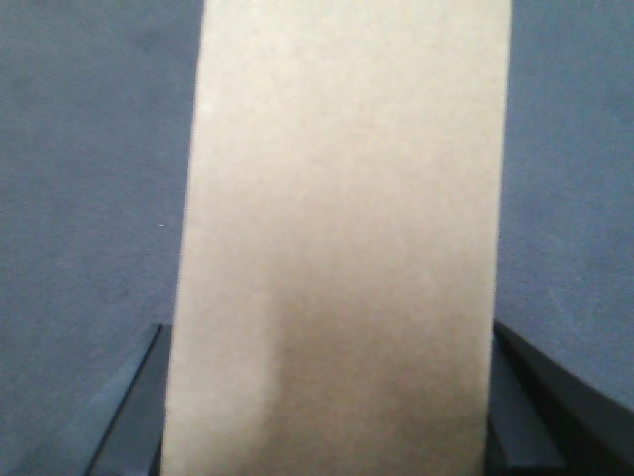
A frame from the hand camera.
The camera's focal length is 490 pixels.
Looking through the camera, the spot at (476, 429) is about 80 millimetres away.
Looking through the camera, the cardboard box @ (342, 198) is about 79 millimetres away.
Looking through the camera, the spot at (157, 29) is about 481 millimetres away.
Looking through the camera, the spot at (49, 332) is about 353 millimetres away.
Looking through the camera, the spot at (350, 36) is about 81 millimetres away.
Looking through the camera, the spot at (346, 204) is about 80 millimetres away.
